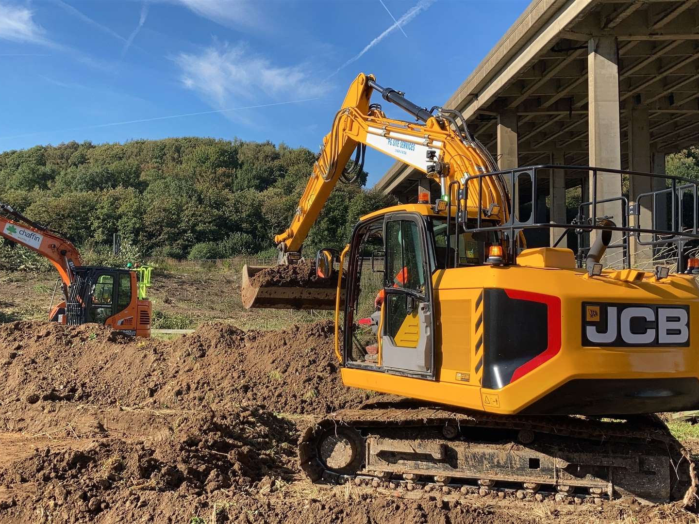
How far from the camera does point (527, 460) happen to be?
5.14 meters

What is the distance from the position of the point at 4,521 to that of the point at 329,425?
258cm

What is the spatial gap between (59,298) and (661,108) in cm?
2255

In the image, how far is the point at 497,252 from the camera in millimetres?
4546

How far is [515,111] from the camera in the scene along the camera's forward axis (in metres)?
20.3

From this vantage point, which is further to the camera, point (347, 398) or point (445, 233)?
point (347, 398)

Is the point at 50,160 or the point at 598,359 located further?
the point at 50,160

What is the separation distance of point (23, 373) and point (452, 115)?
760 centimetres

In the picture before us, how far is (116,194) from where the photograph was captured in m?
43.4

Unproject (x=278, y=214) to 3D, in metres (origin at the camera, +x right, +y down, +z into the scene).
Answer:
(-4.74, -3.17, 42.54)

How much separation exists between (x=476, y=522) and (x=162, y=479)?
8.06 feet

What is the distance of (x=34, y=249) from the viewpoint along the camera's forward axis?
1378cm

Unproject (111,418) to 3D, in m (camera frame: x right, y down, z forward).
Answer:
(-3.07, 2.02, 8.09)

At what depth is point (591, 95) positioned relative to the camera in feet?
44.1

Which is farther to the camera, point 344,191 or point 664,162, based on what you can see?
point 344,191

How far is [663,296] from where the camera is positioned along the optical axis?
15.1 feet

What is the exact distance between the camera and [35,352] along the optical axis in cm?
1030

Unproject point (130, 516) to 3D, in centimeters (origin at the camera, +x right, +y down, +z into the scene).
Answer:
(-156, 181, 447)

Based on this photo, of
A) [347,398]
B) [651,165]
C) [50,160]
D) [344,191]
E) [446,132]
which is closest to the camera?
[446,132]

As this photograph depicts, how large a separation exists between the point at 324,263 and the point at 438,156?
5.13 ft

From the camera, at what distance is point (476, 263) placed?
537cm

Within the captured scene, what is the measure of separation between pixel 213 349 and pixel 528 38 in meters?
10.3

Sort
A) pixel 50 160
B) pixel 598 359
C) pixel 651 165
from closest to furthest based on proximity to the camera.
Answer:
1. pixel 598 359
2. pixel 651 165
3. pixel 50 160
